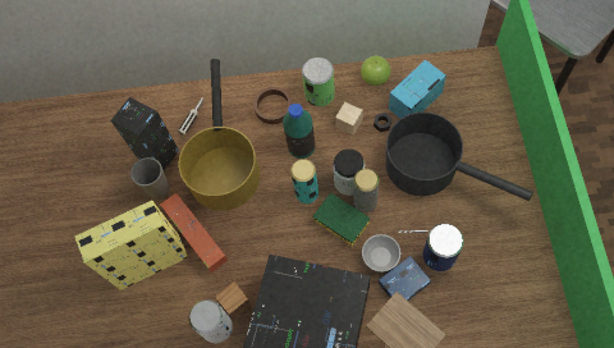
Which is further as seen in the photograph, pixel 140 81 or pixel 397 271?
pixel 140 81

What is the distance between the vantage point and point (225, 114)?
5.204 feet

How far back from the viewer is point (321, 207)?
1435 mm

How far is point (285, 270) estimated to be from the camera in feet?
4.295

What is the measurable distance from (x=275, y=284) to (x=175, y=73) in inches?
32.67

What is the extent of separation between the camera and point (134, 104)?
1.393 metres

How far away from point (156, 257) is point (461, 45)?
3.533ft

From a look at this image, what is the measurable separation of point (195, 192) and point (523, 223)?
732 millimetres

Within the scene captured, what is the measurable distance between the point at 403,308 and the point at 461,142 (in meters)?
0.432

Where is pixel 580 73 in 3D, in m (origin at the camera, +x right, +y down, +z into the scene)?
(1.010, -0.372, 2.332)

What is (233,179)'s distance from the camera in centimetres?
150.7

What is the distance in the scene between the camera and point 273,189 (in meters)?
1.494

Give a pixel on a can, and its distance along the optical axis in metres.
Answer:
[366,189], 1.334 metres

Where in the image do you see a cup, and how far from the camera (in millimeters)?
(149, 174), 1485 millimeters

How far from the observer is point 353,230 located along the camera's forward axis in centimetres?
140.7

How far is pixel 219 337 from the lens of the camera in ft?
4.302

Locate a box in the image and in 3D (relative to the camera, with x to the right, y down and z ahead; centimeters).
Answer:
(193, 232), at (-24.8, 12.8, 142.6)

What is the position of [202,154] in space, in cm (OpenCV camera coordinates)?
(-24.6, -4.7, 153.3)
